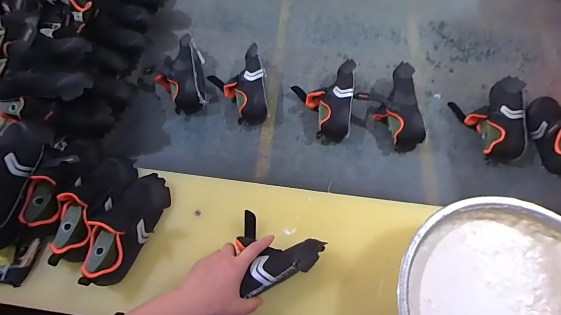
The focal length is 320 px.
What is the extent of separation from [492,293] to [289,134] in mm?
465

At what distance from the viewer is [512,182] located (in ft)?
2.215

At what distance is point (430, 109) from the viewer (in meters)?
0.759

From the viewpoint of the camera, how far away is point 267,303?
1.701ft

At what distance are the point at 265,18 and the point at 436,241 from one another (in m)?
0.698

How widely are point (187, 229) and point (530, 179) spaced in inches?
28.10

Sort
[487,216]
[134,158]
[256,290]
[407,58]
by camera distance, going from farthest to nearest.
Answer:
[407,58]
[134,158]
[487,216]
[256,290]

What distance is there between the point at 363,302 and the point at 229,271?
0.755 ft

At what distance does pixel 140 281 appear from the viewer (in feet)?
1.795

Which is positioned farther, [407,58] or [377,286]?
[407,58]

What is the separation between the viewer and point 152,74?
74.8cm

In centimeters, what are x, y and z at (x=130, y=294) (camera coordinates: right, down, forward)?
(-25.6, 23.3, 54.3)

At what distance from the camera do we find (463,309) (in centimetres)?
47.6

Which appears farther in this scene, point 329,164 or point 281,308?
point 329,164

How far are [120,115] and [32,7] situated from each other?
0.363m

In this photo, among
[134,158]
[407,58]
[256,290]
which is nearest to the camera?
[256,290]

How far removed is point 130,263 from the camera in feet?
1.763

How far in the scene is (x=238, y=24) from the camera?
34.20 inches

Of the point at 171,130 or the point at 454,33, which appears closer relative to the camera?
the point at 171,130

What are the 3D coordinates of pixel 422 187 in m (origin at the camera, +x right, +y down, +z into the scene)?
(0.291, 0.060, 0.661)

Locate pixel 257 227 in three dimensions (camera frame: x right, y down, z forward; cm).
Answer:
(-4.2, 12.6, 57.5)

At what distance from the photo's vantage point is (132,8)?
73.6 centimetres

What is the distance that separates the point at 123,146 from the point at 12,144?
0.197 meters
